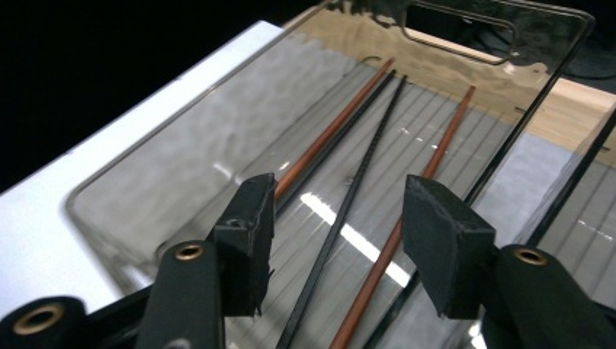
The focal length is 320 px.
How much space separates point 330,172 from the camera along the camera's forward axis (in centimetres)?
23.0

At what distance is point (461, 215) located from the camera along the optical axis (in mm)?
74

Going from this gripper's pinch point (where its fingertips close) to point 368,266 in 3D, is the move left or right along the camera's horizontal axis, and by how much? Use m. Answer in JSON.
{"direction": "right", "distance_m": 0.027}

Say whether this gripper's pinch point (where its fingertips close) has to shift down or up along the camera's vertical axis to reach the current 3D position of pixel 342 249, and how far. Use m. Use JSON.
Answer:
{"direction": "down", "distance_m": 0.040}

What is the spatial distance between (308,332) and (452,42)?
0.232 meters

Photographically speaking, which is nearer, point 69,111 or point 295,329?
point 295,329

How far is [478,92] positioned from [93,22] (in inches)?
13.98

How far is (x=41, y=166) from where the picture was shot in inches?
12.13

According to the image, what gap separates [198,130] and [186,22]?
22.8cm

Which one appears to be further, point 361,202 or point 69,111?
point 69,111

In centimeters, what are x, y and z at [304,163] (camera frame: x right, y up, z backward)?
(-0.2, 0.8, -23.4)

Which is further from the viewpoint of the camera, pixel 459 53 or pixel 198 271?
pixel 459 53

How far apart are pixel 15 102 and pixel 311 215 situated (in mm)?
295

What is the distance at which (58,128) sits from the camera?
1.020 feet

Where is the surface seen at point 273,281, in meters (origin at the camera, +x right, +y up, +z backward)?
(-0.021, -0.065, -0.193)

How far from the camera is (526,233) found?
0.575 ft

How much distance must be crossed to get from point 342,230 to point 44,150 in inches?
12.01

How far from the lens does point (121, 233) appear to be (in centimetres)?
18.8

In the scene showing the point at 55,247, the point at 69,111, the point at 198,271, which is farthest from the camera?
the point at 69,111

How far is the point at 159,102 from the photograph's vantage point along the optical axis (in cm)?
31.3

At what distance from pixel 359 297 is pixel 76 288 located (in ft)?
0.624

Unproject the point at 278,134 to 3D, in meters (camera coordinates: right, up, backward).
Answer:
(-0.024, 0.032, -0.256)

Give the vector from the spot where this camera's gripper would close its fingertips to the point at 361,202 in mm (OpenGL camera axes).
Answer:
(27, -12, -100)

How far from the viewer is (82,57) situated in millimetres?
306

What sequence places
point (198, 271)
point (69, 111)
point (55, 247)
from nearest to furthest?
point (198, 271) → point (55, 247) → point (69, 111)

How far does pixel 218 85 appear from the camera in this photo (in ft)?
0.647

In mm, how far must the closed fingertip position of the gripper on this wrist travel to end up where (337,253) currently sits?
94
